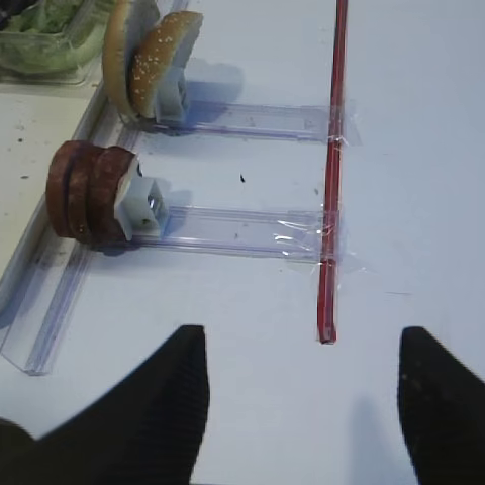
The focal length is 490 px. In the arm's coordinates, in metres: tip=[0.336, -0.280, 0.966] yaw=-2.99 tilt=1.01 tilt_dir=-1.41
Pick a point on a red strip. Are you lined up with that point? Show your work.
Red strip: pixel (326, 327)
Where the gripper would land if it went straight down: (308, 484)
Error right in the picture ≈ 0.012 m
Error up in the picture ≈ 0.086 m
Picture right, in the arm's axes = (cos(yaw), sin(yaw)) = (cos(-2.99), sin(-2.99)) = (-0.989, -0.151)
Picture up, in the arm's axes = (-sin(yaw), cos(yaw)) = (0.151, -0.989)
Move = error right · picture right + error up · picture up = 0.012 · (-0.989, -0.151) + 0.086 · (0.151, -0.989) = (0.001, -0.087) m
New position = tip + move = (0.336, -0.280) + (0.001, -0.087) = (0.337, -0.367) m
Distance to move = √(0.001² + (-0.087)²) = 0.087 m
Lined up (within 0.02 m)? 0.087 ≥ 0.02, so no
